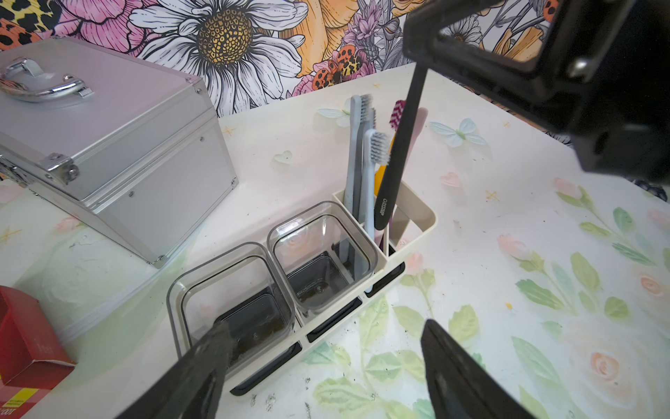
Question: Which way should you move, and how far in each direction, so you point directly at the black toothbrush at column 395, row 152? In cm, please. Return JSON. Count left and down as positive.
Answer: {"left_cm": -4.5, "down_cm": -4.5}

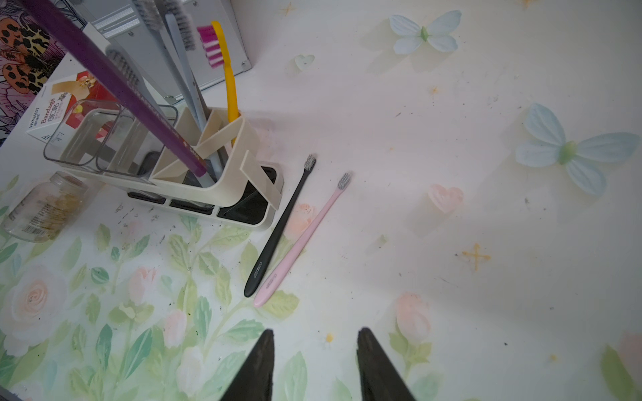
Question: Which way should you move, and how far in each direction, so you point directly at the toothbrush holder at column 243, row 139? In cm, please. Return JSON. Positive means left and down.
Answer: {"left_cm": 6.8, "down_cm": -4.9}

